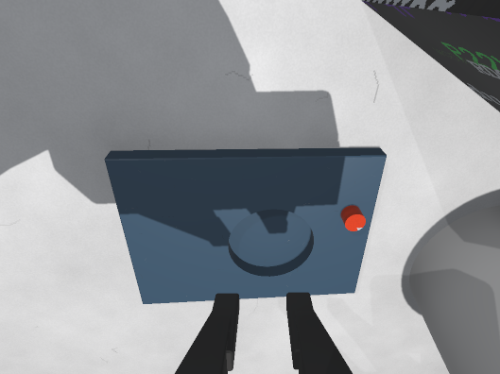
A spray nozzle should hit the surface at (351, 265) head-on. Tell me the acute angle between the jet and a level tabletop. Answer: 90 degrees
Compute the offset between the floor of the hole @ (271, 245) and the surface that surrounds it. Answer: 0.7cm
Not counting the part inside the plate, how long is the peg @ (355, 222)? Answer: 0.8cm
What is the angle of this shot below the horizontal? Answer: 60 degrees
